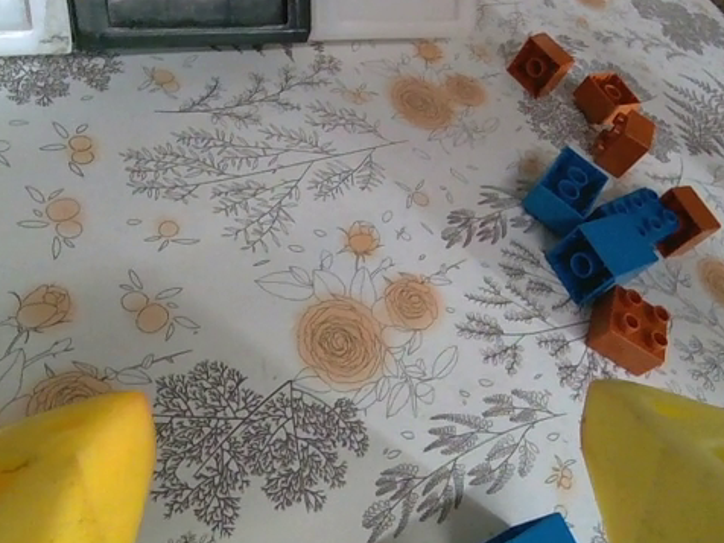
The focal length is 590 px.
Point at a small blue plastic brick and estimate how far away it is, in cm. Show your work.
Location: (572, 183)
Endpoints: (543, 174), (588, 210)
Span in the image = √((588 - 543)² + (210 - 174)²) = 58 px
Actual span ≈ 3.2 cm
Distance = focal length × actual span / span in the image = 590 × 3.2 / 58 = 32.6 cm
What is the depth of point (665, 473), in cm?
7.0
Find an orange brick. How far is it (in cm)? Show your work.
Location: (603, 98)
Endpoints: (582, 113), (625, 84)
Span in the image = √((625 - 582)² + (113 - 84)²) = 52 px
Actual span ≈ 3.9 cm
Distance = focal length × actual span / span in the image = 590 × 3.9 / 52 = 44.2 cm
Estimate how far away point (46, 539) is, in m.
0.065
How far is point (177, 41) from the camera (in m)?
0.294
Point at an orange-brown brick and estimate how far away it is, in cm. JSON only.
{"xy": [630, 327], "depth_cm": 28.3}
